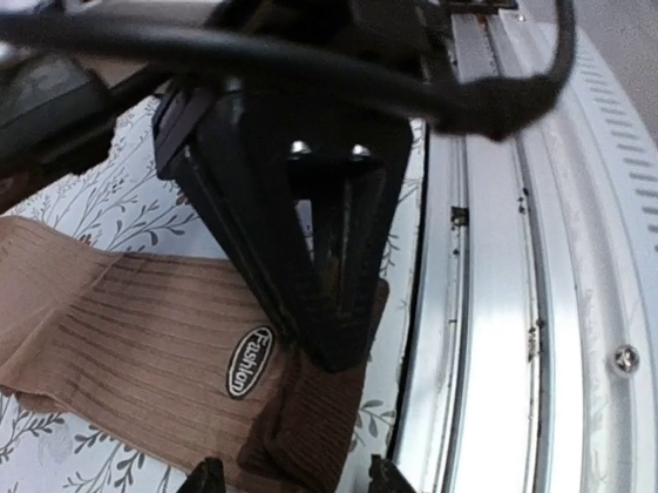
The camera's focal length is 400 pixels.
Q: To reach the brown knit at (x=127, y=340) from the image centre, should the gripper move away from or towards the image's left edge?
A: towards
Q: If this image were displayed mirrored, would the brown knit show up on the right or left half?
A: right
